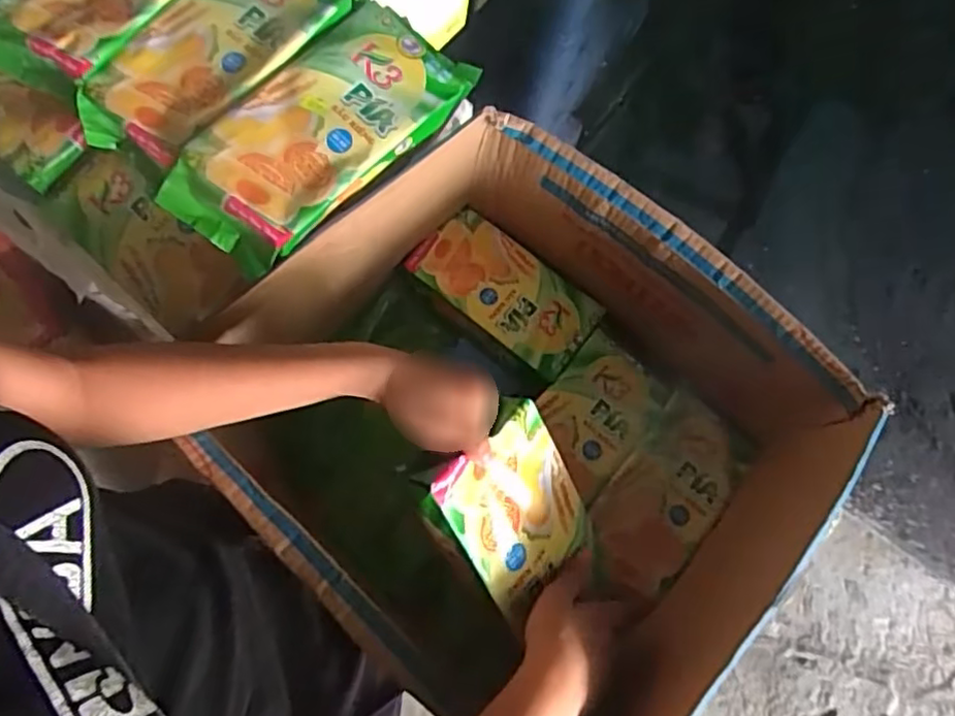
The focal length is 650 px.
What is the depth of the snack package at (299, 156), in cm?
52.7
